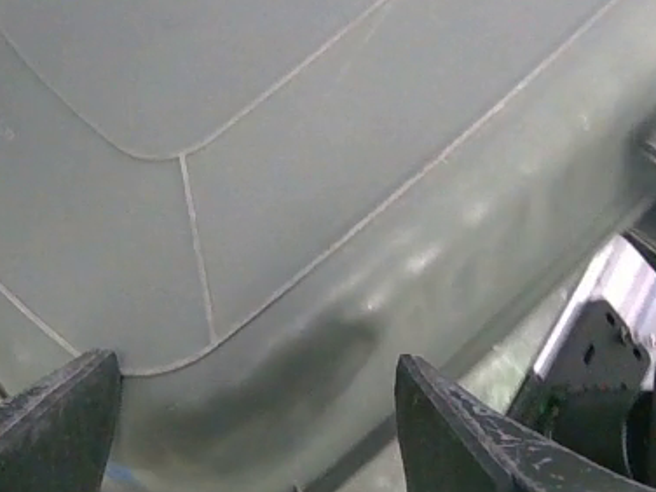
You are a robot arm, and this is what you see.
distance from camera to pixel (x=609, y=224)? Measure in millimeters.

about 213mm

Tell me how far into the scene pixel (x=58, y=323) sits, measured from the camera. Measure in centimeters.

about 15.9cm

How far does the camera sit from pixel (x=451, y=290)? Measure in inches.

about 6.8in

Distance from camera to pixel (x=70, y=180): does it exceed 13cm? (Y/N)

Y

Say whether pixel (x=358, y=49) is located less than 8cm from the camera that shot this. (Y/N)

N

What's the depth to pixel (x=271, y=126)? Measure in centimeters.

about 17.7cm

